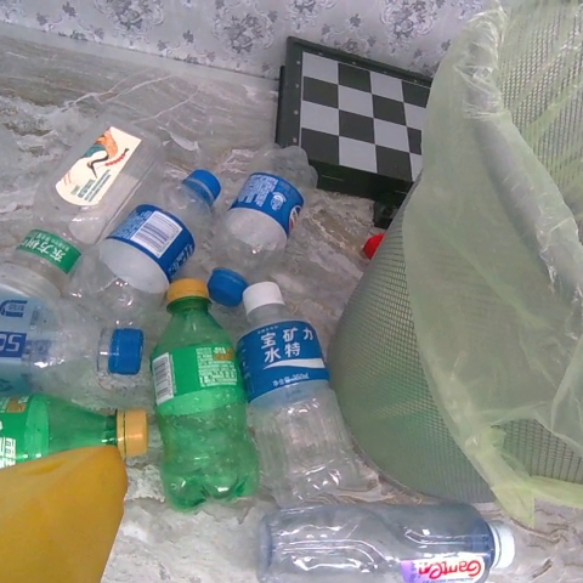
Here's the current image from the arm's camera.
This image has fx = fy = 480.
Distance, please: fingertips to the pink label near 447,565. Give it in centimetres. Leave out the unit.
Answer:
27.1
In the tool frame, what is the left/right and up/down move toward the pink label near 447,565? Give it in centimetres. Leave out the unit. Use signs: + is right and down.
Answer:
5.9, 22.7
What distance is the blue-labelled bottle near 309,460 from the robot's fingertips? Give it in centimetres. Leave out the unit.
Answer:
23.2
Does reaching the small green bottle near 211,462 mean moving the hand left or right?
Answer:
left
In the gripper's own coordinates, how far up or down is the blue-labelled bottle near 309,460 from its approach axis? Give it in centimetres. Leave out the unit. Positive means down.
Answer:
16.1
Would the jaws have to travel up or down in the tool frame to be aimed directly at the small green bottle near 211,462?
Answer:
down
